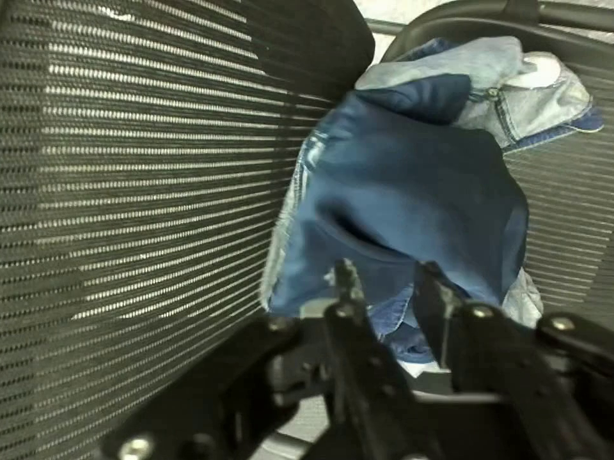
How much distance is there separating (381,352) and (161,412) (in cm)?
4.6

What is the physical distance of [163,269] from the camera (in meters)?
0.340

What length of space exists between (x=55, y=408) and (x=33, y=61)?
0.210 m

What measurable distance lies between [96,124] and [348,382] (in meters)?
0.225

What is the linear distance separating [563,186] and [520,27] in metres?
0.245

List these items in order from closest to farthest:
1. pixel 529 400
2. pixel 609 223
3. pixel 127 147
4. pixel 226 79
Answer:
pixel 529 400, pixel 127 147, pixel 226 79, pixel 609 223

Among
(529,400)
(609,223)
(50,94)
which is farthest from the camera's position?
(609,223)

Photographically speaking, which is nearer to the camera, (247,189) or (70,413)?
(70,413)

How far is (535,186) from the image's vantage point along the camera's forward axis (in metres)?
0.673

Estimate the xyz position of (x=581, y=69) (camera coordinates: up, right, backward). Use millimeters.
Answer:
(190, 324, -564)

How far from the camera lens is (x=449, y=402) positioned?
0.316 feet

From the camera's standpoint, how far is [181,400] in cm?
9.2

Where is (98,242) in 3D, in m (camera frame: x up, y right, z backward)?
(-0.008, -0.128, -0.286)

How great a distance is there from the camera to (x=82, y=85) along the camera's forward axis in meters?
0.241

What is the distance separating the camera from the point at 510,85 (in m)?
0.551

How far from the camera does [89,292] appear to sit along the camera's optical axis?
292mm

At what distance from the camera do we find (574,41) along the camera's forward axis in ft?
1.760

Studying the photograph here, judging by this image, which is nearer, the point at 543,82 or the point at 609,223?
the point at 543,82

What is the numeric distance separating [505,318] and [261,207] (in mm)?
328

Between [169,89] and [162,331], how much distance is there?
7.10 inches

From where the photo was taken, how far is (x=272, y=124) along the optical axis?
40.9 centimetres

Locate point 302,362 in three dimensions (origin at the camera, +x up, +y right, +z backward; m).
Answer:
(-0.034, -0.001, -0.119)
